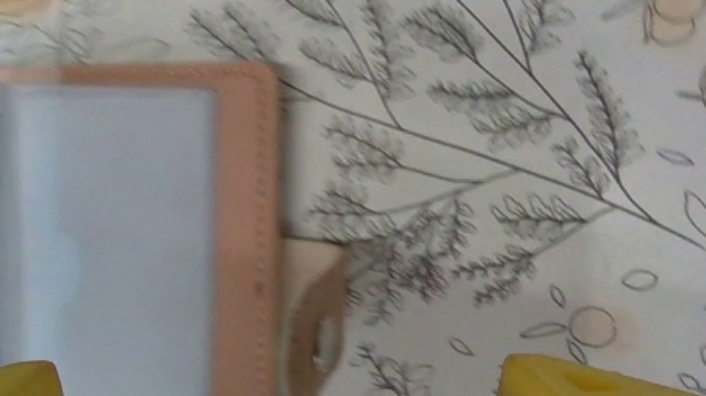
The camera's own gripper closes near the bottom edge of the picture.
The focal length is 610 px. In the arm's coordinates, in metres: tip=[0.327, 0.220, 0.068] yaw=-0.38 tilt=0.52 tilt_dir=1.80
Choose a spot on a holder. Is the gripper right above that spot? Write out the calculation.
Holder: pixel (248, 284)
Spot straight below the gripper: (346, 305)
Gap right in the image ≈ -0.022 m
Gap up in the image ≈ 0.005 m
Image right, in the arm's axes = (cos(yaw), sin(yaw)) = (cos(-0.38), sin(-0.38)) = (0.929, -0.371)
Image up, in the arm's axes = (-sin(yaw), cos(yaw)) = (0.371, 0.929)
Move = gap right * image right + gap up * image up = -0.022 * (0.929, -0.371) + 0.005 * (0.371, 0.929) = (-0.019, 0.013) m
Goal = tip + move = (0.327, 0.220) + (-0.019, 0.013) = (0.308, 0.233) m
Distance to move = sqrt((-0.019)^2 + 0.013^2) = 0.023 m
Lined up (within 0.02 m)? 0.023 >= 0.02, so no
